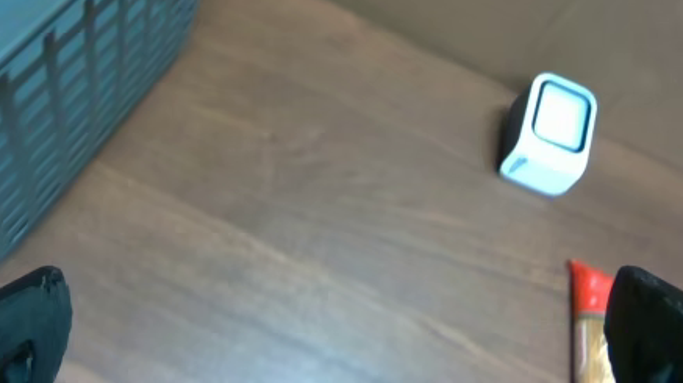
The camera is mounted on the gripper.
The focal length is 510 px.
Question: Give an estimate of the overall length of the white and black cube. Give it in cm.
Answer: ~14.7 centimeters

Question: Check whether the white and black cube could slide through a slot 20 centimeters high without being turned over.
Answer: Yes

